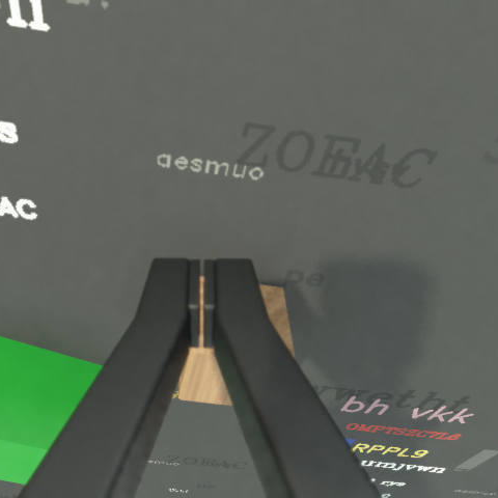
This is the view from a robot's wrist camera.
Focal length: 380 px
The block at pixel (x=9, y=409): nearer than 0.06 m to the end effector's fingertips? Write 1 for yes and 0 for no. 0
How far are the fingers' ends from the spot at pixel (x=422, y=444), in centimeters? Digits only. 26.7
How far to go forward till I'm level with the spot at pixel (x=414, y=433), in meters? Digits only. 0.048
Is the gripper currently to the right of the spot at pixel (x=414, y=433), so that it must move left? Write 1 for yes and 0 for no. 0
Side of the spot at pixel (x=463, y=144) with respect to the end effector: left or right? right
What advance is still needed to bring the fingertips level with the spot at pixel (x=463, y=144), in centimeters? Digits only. 4.6
